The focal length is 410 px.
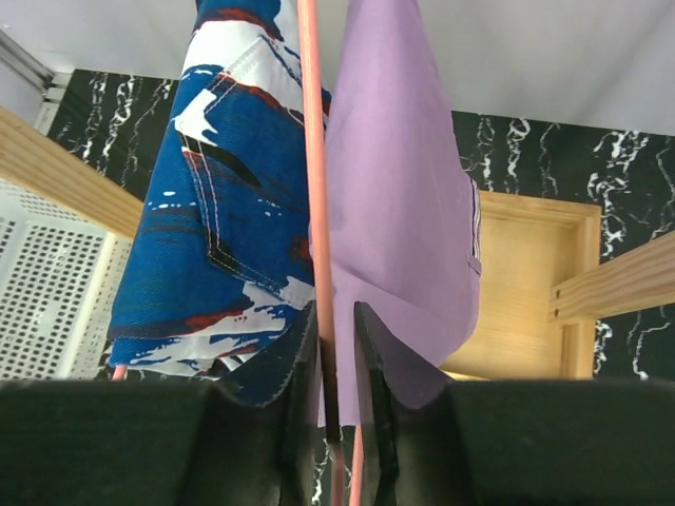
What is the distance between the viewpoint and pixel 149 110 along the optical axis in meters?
0.654

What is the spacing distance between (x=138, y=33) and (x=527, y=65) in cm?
51.8

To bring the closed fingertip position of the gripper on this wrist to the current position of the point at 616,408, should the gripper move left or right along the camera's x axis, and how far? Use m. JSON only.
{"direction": "right", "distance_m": 0.024}

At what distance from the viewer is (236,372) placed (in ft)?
0.275

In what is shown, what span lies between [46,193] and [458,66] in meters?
0.469

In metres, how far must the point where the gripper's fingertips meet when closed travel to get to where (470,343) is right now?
0.397

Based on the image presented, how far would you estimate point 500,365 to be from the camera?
0.492m

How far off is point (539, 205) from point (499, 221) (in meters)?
0.055

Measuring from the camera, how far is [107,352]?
553 mm

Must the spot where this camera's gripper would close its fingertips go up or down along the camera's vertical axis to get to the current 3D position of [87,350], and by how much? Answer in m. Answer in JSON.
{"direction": "down", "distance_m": 0.093}

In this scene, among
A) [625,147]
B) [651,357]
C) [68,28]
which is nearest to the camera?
[651,357]

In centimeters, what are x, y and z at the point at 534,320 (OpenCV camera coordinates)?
(23.5, 7.7, 50.1)

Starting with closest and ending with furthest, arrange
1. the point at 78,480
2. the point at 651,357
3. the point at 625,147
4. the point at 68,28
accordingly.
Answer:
the point at 78,480, the point at 651,357, the point at 625,147, the point at 68,28

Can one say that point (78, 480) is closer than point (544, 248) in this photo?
Yes

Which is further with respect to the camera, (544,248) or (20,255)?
(20,255)

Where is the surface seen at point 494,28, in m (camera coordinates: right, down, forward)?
(0.165, -0.247, 0.442)

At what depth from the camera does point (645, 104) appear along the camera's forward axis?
0.505m

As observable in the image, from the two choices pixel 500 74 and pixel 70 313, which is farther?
pixel 70 313

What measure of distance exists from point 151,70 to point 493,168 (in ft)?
1.802

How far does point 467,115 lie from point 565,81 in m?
0.132

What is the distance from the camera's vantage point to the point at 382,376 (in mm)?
81

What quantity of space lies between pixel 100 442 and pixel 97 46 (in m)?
0.769

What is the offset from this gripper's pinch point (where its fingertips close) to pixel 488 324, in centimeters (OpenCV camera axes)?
(18.3, 6.3, 35.7)

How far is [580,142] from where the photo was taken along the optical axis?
560 mm

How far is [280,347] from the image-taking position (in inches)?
3.88

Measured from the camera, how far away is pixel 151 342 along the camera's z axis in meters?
0.187

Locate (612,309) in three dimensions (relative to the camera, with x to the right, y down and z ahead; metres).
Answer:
(0.238, 0.046, 0.360)
